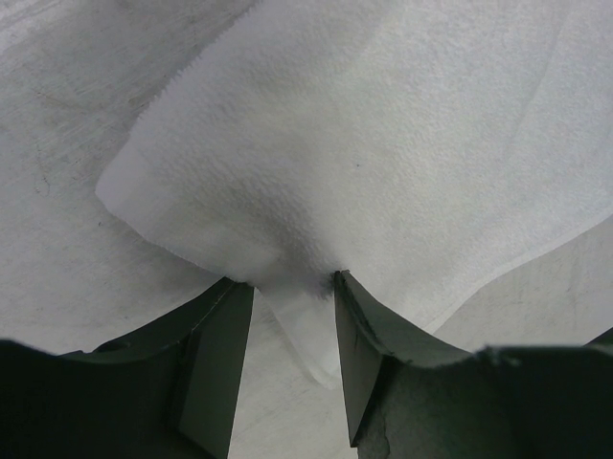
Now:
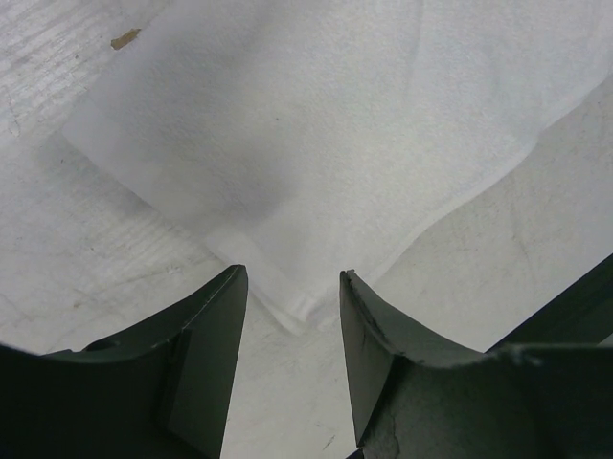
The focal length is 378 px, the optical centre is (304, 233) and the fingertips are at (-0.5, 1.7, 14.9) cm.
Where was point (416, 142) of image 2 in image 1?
[503, 195]
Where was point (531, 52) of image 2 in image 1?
out of view
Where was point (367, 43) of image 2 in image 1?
[482, 79]
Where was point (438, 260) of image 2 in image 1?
[490, 314]
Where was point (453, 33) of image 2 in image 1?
[581, 72]
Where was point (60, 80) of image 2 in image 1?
[107, 130]
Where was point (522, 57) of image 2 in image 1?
out of view
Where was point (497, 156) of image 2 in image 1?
[583, 210]
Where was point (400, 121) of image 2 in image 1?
[495, 172]
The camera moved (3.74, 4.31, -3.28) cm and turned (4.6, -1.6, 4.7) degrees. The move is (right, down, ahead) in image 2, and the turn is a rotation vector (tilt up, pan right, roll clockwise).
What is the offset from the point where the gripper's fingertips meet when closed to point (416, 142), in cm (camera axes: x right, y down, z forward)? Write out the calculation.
Same point in image 1: (503, 195)
Lens distortion: small
Corrected for the turn = (503, 195) rotated by (-4.6, 1.6, -4.7) degrees = (513, 208)
Disparity in x = 513 − 416 = 97 px
Pixels from centre = 513 − 304 = 209 px
Depth = (focal length × move right − pixels from centre × move ahead) ÷ disparity = (378 × 3.74 − 209 × (-3.28)) ÷ 97 = (1413.72 − (-685.52)) ÷ 97 = 2099.24 ÷ 97 = 21.6 cm
Right of the camera = (x − centre x) × depth ÷ focal length = (416 − 304) × 21.6 ÷ 378 = 6.4 cm
Down from the camera = (y − centre y) × depth ÷ focal length = (142 − 233) × 21.6 ÷ 378 = -5.2 cm
From the fingertips = (right, down, depth) − fingertips = (6.4, -5.2, 21.6) − (-0.5, 1.7, 14.9) = (6.9, -6.9, 6.7) cm
Would closing now pinch that exact spot? no
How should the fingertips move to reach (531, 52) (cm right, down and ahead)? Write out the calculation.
Same point in image 1: out of view, so can't triangulate
Depth by eye ≈ 21.1 cm
Right of the camera ≈ 12.8 cm
Down from the camera ≈ -10.3 cm
From the fingertips = (right, down, depth) − fingertips = (12.8, -10.3, 21.1) − (-0.5, 1.7, 14.9) = (13.3, -12.0, 6.2) cm
Would closing now pinch that exact spot? no
